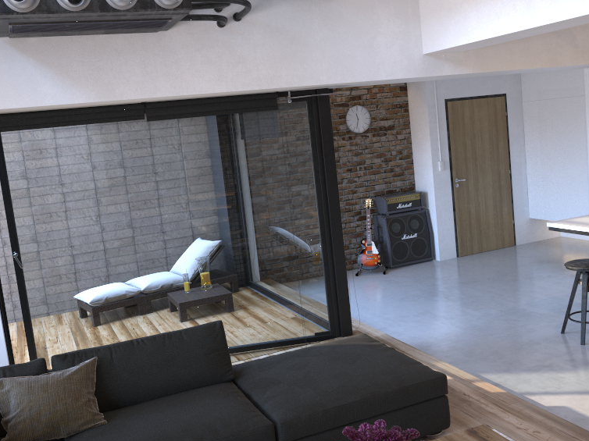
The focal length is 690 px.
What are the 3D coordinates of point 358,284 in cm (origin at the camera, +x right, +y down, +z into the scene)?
(77, 78, 839)

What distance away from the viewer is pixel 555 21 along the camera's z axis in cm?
393

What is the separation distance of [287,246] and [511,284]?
3.16 m

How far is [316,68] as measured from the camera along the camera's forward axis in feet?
16.2

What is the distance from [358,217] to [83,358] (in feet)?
19.0

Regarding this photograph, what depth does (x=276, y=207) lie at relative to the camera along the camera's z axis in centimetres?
563

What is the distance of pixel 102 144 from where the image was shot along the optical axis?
214 inches

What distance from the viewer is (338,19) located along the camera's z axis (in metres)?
4.96

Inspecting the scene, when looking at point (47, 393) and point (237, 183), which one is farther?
point (237, 183)

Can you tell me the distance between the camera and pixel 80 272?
5.56 metres

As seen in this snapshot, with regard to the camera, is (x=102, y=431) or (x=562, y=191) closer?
(x=102, y=431)

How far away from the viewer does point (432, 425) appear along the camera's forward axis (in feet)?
12.4

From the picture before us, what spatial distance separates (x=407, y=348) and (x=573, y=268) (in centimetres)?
150

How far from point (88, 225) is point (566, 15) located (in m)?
3.76

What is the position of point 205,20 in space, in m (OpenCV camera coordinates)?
(-0.56, -1.25, 4.37)

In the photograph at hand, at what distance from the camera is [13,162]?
541cm

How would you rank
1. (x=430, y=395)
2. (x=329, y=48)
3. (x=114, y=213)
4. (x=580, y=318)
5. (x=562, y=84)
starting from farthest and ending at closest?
(x=562, y=84) → (x=580, y=318) → (x=114, y=213) → (x=329, y=48) → (x=430, y=395)

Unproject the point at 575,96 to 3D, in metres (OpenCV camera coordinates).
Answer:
(3.53, -1.56, 8.53)

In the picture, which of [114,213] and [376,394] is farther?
[114,213]

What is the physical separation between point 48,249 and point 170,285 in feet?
3.20

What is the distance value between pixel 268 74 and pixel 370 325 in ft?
9.54

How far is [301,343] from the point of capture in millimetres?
5769

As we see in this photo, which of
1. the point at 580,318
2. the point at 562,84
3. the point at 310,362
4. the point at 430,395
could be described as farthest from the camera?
the point at 562,84
